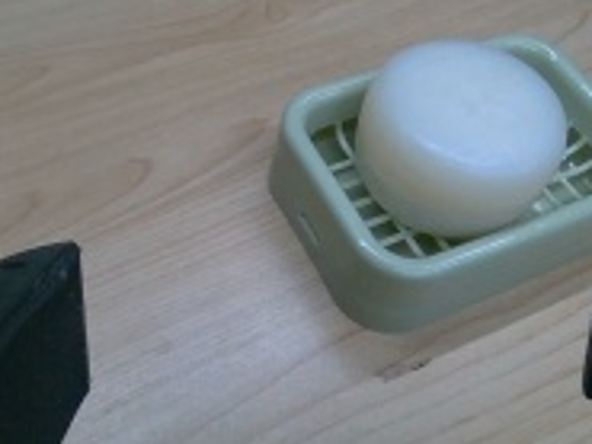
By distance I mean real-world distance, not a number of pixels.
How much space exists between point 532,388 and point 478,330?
0.082 ft

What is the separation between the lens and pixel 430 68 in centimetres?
22.8

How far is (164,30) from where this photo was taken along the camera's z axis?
30.3 centimetres

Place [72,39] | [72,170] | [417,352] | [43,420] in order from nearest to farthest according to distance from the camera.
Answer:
[43,420] → [417,352] → [72,170] → [72,39]

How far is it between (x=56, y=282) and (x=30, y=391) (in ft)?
0.046

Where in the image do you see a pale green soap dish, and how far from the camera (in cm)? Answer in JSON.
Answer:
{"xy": [462, 260], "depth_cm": 21.4}

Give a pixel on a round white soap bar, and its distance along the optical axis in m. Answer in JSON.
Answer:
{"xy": [459, 135], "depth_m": 0.214}

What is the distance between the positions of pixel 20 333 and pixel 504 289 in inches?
7.80

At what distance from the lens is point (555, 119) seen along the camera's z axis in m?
0.224

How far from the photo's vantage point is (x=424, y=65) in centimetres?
22.9

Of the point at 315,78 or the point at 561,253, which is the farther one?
the point at 315,78

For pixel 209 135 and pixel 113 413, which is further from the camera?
pixel 209 135

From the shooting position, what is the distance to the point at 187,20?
0.309m

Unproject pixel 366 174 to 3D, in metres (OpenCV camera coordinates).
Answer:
(0.023, -0.016, 0.231)

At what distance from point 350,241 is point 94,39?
0.506ft

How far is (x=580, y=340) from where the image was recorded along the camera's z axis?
0.240 metres

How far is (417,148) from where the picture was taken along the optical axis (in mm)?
214

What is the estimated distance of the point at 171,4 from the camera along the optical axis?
0.313 m

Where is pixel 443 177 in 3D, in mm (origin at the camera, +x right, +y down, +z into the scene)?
(44, -13, 213)
